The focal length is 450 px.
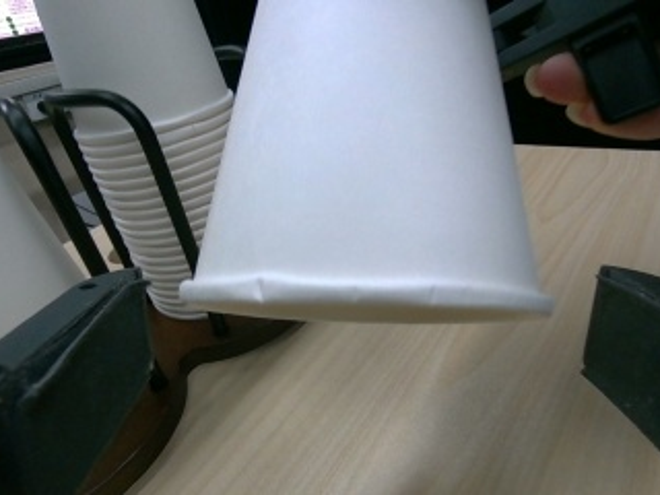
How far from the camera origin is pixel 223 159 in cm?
9.5

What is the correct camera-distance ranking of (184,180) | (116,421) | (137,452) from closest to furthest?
(116,421) → (137,452) → (184,180)

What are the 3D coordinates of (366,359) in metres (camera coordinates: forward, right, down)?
(0.204, 0.016, 0.051)

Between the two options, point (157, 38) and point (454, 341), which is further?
point (454, 341)

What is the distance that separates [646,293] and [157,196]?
179 mm

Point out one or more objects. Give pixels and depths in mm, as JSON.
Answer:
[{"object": "paper cup", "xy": [370, 168], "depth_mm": 76}]

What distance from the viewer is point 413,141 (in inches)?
3.05

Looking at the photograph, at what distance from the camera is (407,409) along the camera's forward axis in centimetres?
17.7

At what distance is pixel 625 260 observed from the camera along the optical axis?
0.766ft

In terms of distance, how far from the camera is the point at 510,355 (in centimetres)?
19.2

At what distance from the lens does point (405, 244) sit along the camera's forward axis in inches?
2.86

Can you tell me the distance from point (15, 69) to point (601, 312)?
165.4 centimetres

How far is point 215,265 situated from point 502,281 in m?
0.05

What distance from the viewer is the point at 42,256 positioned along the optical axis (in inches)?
6.16

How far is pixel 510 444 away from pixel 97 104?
191 millimetres

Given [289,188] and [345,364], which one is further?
[345,364]

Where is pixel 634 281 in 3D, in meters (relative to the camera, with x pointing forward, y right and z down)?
(0.074, 0.051, 0.006)

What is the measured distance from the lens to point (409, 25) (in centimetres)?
8.4
